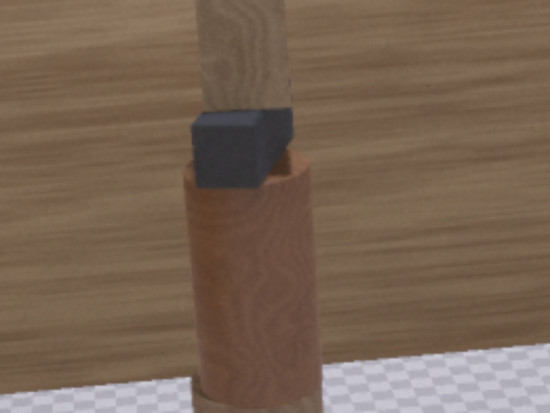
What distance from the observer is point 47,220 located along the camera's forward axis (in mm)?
942

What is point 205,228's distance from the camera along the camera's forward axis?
1.758 feet

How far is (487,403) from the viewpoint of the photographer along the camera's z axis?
67.6 cm

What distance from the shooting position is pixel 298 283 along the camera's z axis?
54.2 centimetres

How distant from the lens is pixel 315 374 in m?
0.557

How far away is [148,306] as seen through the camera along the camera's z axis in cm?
96.3

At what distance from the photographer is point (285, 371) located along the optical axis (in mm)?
548
